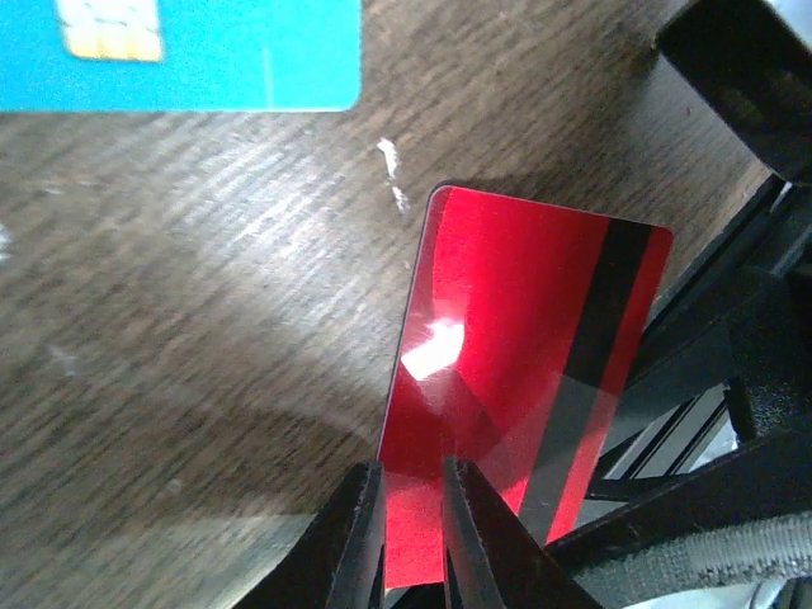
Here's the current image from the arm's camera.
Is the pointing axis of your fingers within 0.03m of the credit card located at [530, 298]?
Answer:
No.
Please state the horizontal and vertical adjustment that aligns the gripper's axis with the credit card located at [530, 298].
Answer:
Go 0.022m to the right and 0.033m up.
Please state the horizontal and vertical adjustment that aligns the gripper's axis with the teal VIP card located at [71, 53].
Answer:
About 0.034m to the left and 0.074m up.
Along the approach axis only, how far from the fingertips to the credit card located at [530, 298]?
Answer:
Around 0.015m forward.
